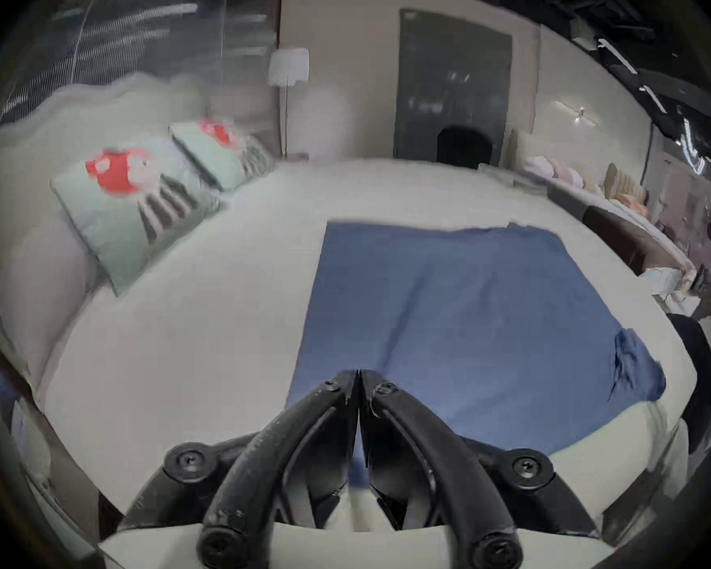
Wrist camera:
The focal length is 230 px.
Comparing pixel <352, 207> and pixel <315, 233>, the more distant object is pixel <352, 207>.
From the lens, pixel <325, 127> is about 224 cm away.
Pixel <291, 161> sits 111 cm from the camera.
The distance between the lens and pixel <438, 186> is 76 cm.
The depth of pixel <250, 125> is 160 cm.
From the viewpoint of this photo, pixel <401, 149> is 242 cm away.
